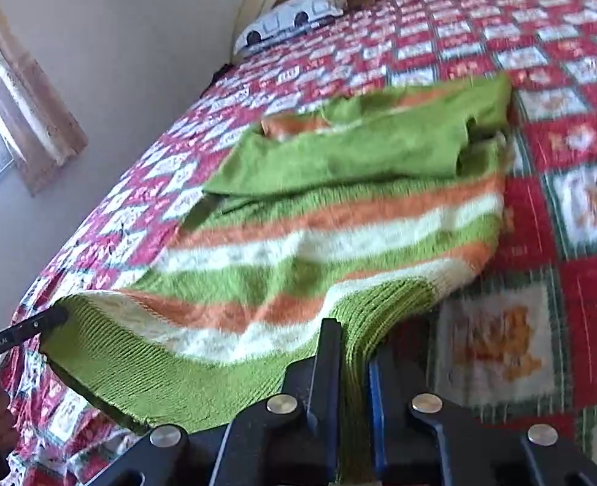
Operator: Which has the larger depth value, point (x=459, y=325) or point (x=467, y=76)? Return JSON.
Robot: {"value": "point (x=467, y=76)"}
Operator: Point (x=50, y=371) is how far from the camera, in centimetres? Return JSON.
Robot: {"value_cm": 46.4}
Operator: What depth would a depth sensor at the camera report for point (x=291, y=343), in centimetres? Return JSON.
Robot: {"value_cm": 25.7}
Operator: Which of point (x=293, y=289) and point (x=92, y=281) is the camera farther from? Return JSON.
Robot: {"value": "point (x=92, y=281)"}
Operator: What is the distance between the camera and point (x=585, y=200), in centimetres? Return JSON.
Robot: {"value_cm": 21.5}
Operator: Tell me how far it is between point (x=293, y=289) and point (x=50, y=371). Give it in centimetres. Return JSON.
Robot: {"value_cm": 44.6}
